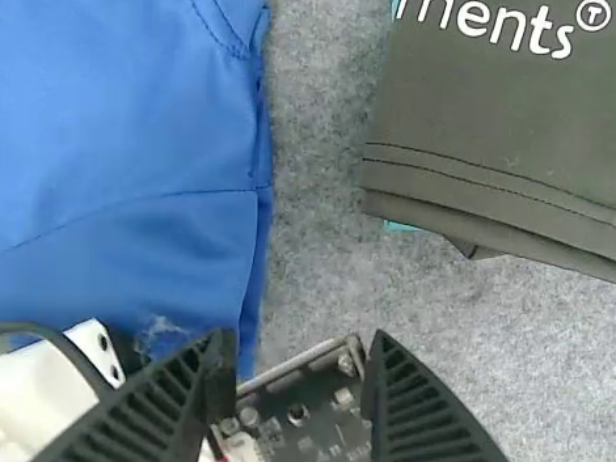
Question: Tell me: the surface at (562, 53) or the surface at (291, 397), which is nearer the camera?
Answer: It's the surface at (291, 397).

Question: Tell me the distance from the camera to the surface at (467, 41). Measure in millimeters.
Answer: Approximately 225mm.

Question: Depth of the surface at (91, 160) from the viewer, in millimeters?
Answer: About 246mm.

